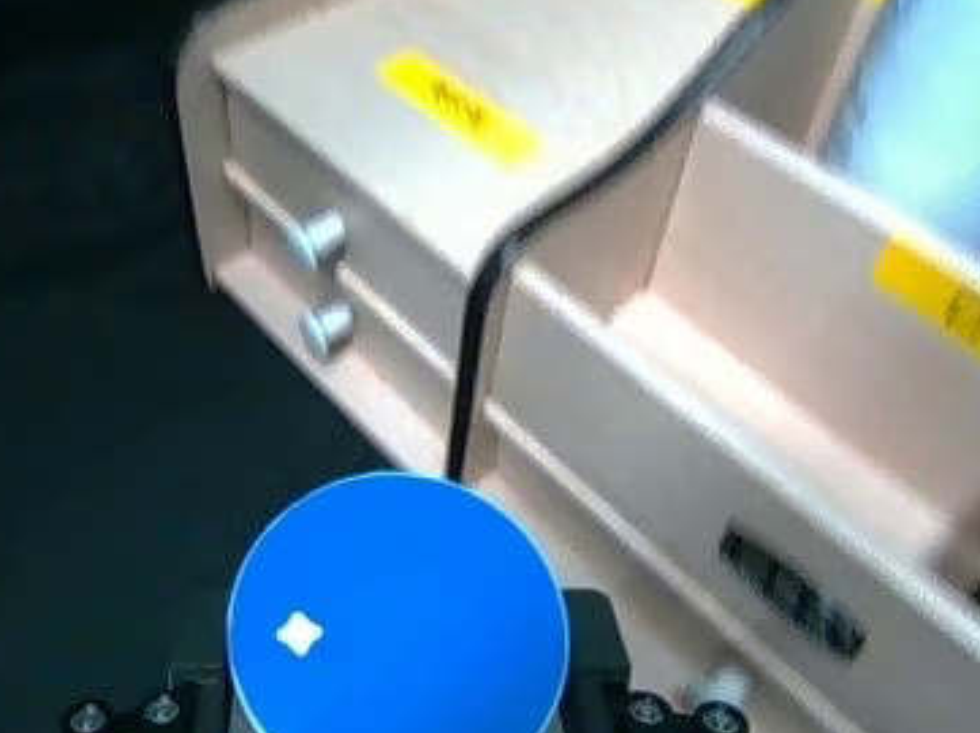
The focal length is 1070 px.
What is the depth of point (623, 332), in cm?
27.2
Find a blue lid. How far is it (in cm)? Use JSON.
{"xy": [397, 631], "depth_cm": 14.5}
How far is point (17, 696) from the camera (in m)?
0.254
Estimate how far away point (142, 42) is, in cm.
43.3
